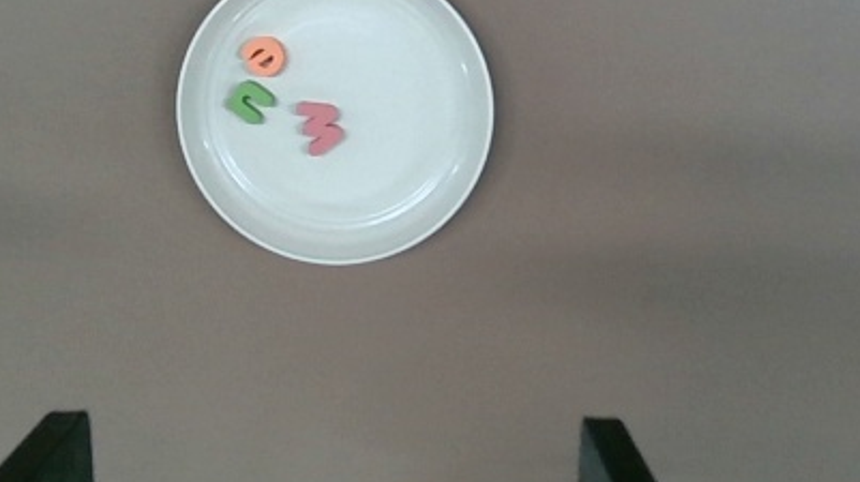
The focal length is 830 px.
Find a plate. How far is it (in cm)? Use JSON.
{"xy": [380, 50], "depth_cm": 53.0}
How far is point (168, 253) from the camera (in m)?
0.569
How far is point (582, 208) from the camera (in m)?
0.558
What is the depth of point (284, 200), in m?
0.553
